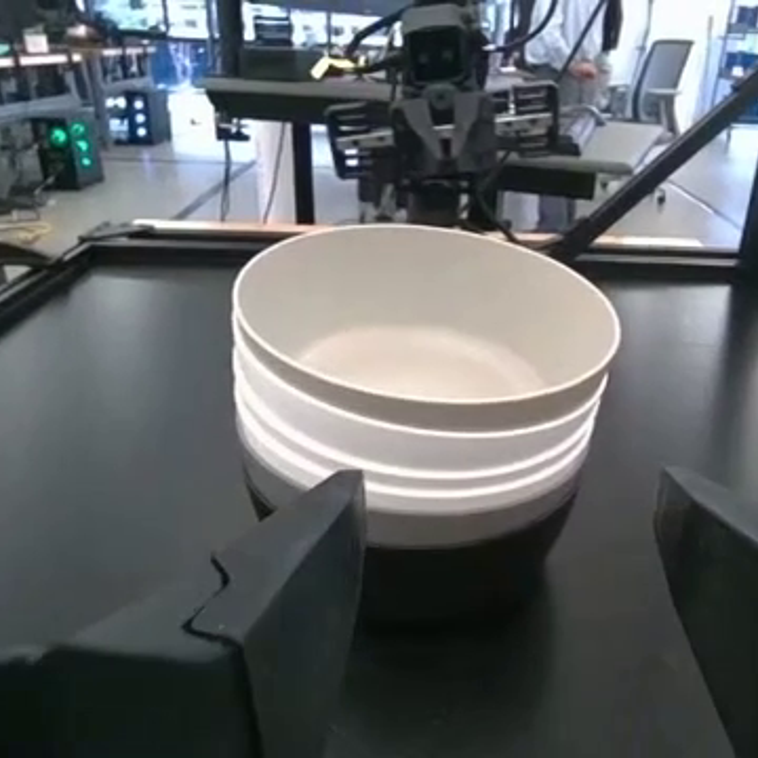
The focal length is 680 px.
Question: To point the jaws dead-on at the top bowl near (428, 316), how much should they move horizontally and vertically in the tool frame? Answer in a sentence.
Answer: In the gripper's frame, pointing the fingers straight at the top bowl near (428, 316) calls for a shift of 0.023 m to the left and 0.034 m down.

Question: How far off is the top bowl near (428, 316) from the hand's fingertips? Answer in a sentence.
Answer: The straight-line distance between the gripper tips and the top bowl near (428, 316) is 0.257 m.

